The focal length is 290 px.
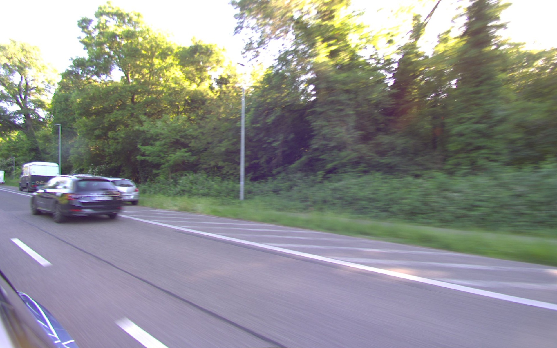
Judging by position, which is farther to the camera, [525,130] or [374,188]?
[525,130]

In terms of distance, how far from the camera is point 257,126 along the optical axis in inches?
698

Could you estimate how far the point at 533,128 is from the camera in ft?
50.1

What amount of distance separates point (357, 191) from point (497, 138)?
22.4ft

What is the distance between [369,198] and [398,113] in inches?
613

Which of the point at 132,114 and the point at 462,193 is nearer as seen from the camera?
the point at 462,193

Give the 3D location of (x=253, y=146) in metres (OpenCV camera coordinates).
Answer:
(-1.57, -1.94, 21.67)

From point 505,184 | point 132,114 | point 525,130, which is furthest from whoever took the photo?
point 132,114

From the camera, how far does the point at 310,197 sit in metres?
15.0

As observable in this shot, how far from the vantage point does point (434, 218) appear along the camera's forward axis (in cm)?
1102

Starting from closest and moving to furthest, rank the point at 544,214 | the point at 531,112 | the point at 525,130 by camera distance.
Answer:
the point at 544,214
the point at 531,112
the point at 525,130

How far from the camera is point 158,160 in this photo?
24.5m

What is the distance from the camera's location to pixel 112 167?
111 feet

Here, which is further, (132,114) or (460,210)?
(132,114)

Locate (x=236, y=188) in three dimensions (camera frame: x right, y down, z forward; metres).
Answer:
(-2.51, 1.01, 19.28)

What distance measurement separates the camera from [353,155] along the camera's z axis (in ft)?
54.7

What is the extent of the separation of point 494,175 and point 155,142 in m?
26.3

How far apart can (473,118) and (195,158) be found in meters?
21.2

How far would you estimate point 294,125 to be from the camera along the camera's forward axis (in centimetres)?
2071

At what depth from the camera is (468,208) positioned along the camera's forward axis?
1010 centimetres

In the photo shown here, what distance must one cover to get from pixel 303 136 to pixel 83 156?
29387 millimetres

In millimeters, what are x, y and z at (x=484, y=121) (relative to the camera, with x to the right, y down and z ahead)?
(9936, -2387, 13674)

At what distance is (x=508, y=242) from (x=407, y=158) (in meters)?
11.1
